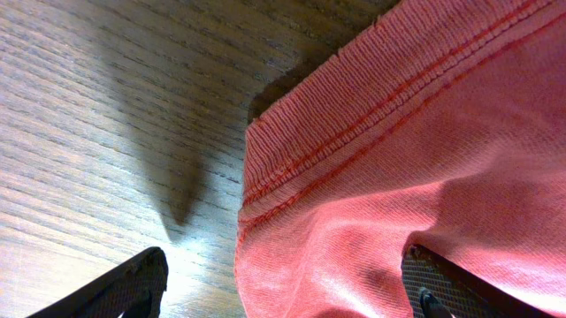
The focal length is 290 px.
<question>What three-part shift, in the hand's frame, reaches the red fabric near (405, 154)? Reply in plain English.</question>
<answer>To get to the red fabric: 0.032 m to the right, 0.041 m up and 0.005 m back.</answer>
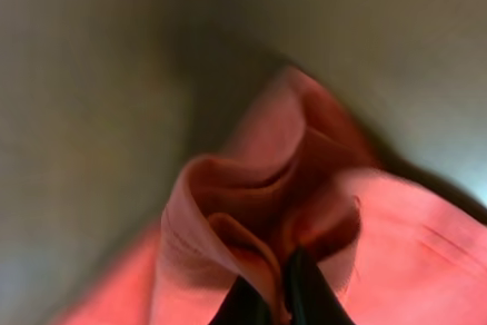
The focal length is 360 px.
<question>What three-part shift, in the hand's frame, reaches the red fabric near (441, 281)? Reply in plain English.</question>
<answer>To get to the red fabric: 0.069 m to the right, 0.043 m down and 0.042 m forward.</answer>
